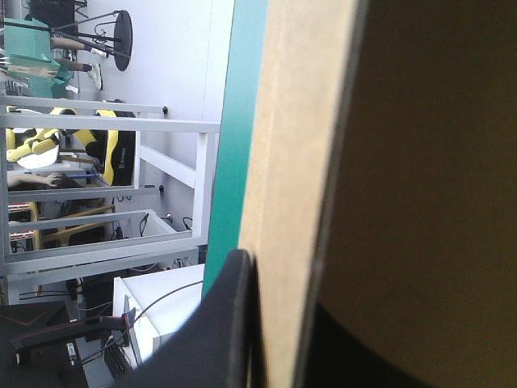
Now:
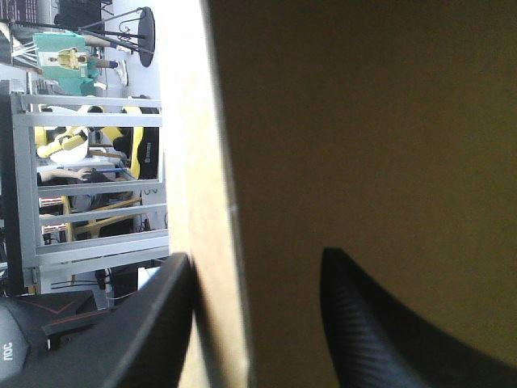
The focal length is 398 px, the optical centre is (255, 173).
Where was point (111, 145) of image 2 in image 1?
[83, 149]
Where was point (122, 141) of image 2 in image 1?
[95, 146]
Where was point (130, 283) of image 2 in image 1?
[104, 293]
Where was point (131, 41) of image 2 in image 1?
[106, 44]
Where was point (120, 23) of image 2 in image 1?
[96, 26]
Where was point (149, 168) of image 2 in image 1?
[123, 174]
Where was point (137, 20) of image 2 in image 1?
[113, 23]
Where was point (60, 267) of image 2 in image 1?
[28, 276]
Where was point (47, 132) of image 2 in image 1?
[16, 135]
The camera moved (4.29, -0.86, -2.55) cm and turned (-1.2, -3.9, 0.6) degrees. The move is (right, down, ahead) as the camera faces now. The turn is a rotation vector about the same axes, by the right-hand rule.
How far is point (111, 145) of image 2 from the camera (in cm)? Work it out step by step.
Same point in image 1: (83, 149)
Lens distortion: small
With the camera's turn undone = (83, 149) rotated by (1.2, 3.9, -0.6) degrees = (114, 143)
Parallax in x = 114 − 111 = 3 px, too small to triangulate
Estimated depth ≈ 450.7 cm
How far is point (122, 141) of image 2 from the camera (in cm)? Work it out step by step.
Same point in image 1: (95, 146)
Lens distortion: small
With the camera's turn undone = (95, 146) rotated by (1.2, 3.9, -0.6) degrees = (125, 140)
Parallax in x = 125 − 122 = 3 px, too small to triangulate
Estimated depth ≈ 439.0 cm
